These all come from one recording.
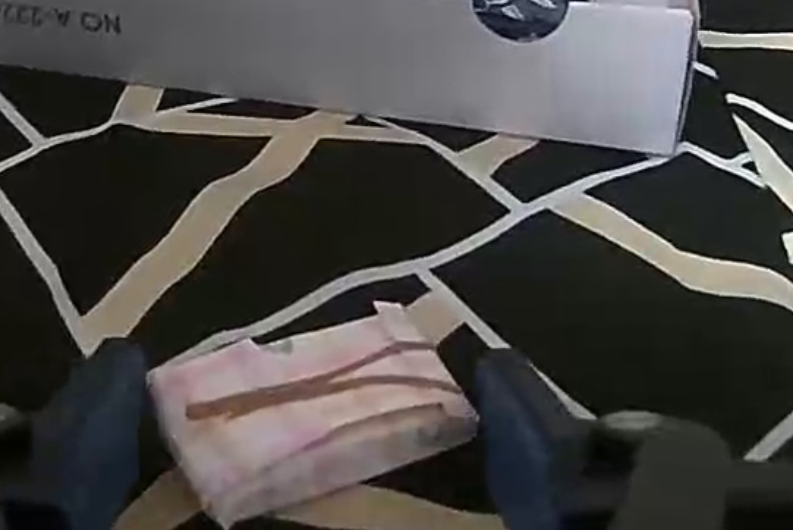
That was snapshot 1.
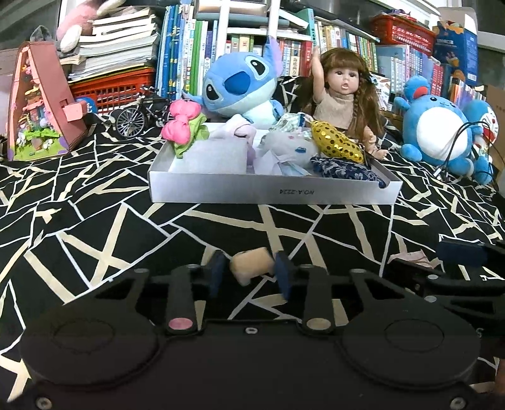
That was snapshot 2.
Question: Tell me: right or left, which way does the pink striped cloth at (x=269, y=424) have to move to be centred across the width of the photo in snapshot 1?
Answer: Right.

